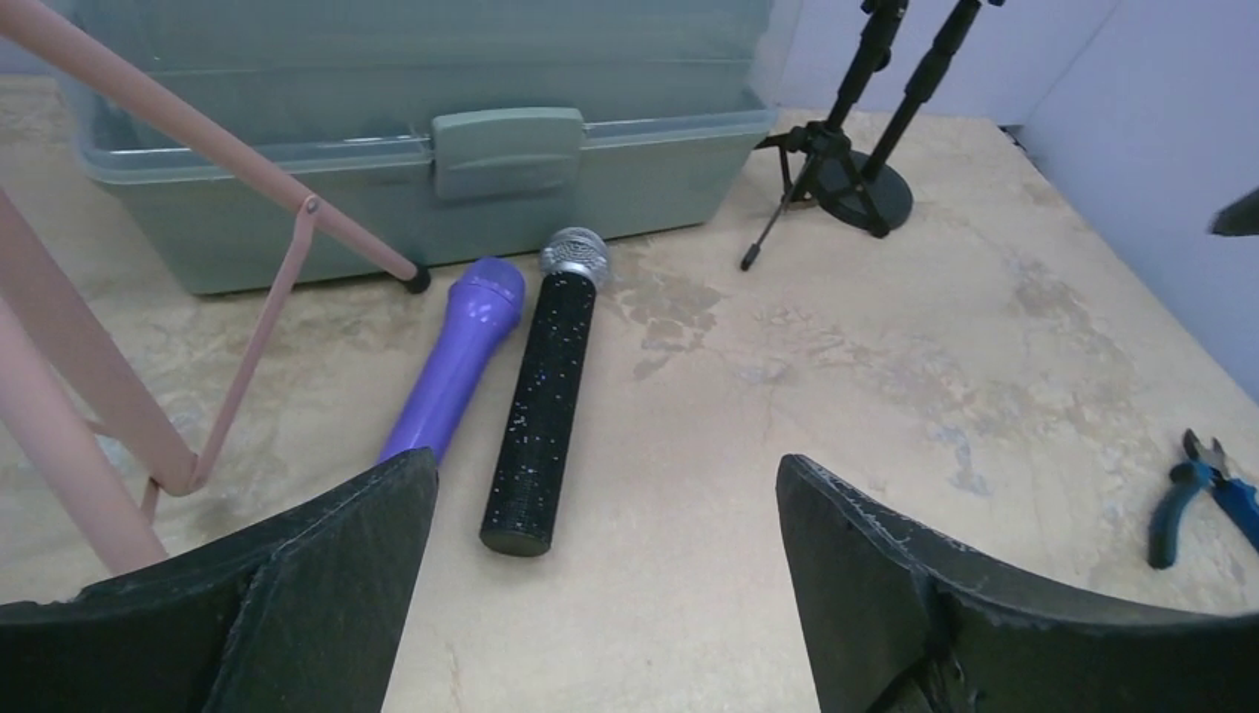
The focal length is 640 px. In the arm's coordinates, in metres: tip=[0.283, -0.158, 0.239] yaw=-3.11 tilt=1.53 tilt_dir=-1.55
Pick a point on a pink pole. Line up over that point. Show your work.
Pink pole: pixel (40, 419)
Spot straight below the gripper: (529, 692)
Gap right in the image ≈ -0.137 m
Gap up in the image ≈ 0.012 m
Image right, in the arm's axes = (cos(yaw), sin(yaw)) = (cos(-3.11), sin(-3.11)) = (-1.000, -0.032)
Image up, in the arm's axes = (-sin(yaw), cos(yaw)) = (0.032, -1.000)
Move = gap right * image right + gap up * image up = -0.137 * (-1.000, -0.032) + 0.012 * (0.032, -1.000) = (0.137, -0.008) m
New position = tip + move = (0.283, -0.158) + (0.137, -0.008) = (0.420, -0.166) m
Length of the move = sqrt(0.137^2 + (-0.008)^2) = 0.137 m
Lined up before the move (within 0.02 m)? 0.137 >= 0.02, so no
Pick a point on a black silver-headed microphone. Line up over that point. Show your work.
Black silver-headed microphone: pixel (517, 526)
Spot straight below the gripper: (529, 692)
Gap right in the image ≈ -0.016 m
Gap up in the image ≈ 0.071 m
Image right, in the arm's axes = (cos(yaw), sin(yaw)) = (cos(-3.11), sin(-3.11)) = (-1.000, -0.032)
Image up, in the arm's axes = (-sin(yaw), cos(yaw)) = (0.032, -1.000)
Move = gap right * image right + gap up * image up = -0.016 * (-1.000, -0.032) + 0.071 * (0.032, -1.000) = (0.018, -0.070) m
New position = tip + move = (0.283, -0.158) + (0.018, -0.070) = (0.301, -0.228) m
Length of the move = sqrt(0.018^2 + (-0.070)^2) = 0.072 m
Lined up before the move (within 0.02 m)? 0.072 >= 0.02, so no
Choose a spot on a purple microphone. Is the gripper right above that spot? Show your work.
Purple microphone: pixel (487, 293)
Spot straight below the gripper: (529, 692)
Gap right in the image ≈ -0.053 m
Gap up in the image ≈ 0.215 m
Image right, in the arm's axes = (cos(yaw), sin(yaw)) = (cos(-3.11), sin(-3.11)) = (-1.000, -0.032)
Image up, in the arm's axes = (-sin(yaw), cos(yaw)) = (0.032, -1.000)
Move = gap right * image right + gap up * image up = -0.053 * (-1.000, -0.032) + 0.215 * (0.032, -1.000) = (0.060, -0.213) m
New position = tip + move = (0.283, -0.158) + (0.060, -0.213) = (0.343, -0.371) m
Length of the move = sqrt(0.060^2 + (-0.213)^2) = 0.221 m
Lined up (within 0.02 m)? 0.221 >= 0.02, so no
